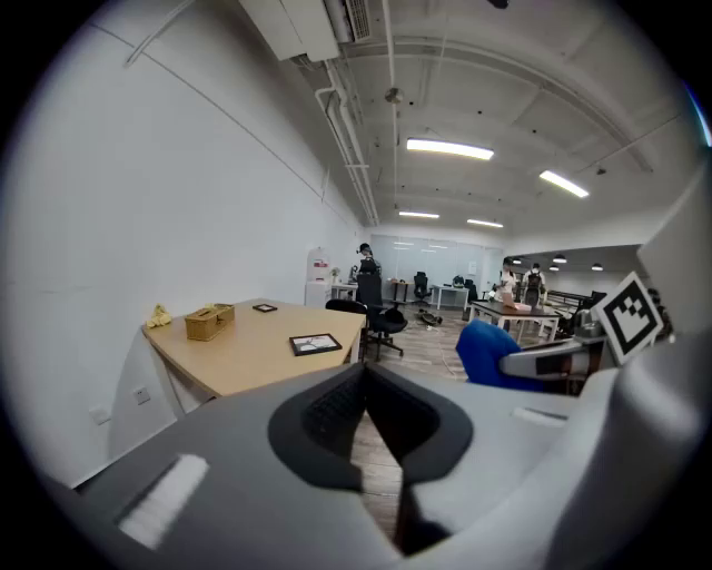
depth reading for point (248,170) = 1.1 metres
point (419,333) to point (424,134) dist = 3.8 metres
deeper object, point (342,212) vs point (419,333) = Point (342,212)
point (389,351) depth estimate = 2.2 metres
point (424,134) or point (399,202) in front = Point (424,134)
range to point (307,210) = 2.1 metres
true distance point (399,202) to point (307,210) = 4.3 metres
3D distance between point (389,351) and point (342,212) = 3.0 metres
